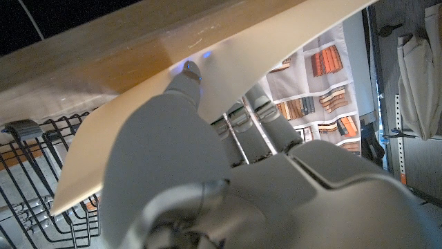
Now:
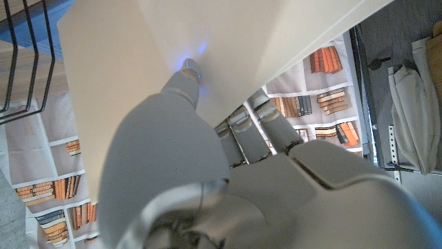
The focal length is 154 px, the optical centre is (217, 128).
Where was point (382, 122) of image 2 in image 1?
[390, 91]
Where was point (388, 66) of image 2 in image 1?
[398, 35]
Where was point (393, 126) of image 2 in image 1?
[399, 95]
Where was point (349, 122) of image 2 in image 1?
[349, 117]
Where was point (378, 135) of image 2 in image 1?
[384, 103]
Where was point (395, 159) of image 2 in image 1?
[399, 126]
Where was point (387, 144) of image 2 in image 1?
[392, 112]
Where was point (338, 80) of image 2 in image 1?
[338, 79]
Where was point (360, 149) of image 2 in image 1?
[359, 138]
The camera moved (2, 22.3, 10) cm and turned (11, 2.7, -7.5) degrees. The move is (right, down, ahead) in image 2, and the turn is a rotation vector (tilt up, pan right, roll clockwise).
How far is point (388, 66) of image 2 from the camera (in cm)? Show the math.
Same point in image 1: (398, 35)
Lens distortion: small, but non-square pixels can throw off triangulation
Depth by eye ≈ 124.4 cm
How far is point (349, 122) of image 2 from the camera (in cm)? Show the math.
Same point in image 1: (349, 117)
Lens distortion: small
With the camera's turn undone = (349, 117) rotated by (-11, -2.7, 7.5) degrees = (337, 163)
Shift in y = 163 - 122 = 41 px
Pixels from centre = 163 - 128 = 35 px
Depth = (focal length × move down - pixels from centre × move ahead) / shift = (154 × 22.3 - 35 × 10) / 41 = (3434.2 - 350) / 41 = 3084.2 / 41 = 75.2 cm
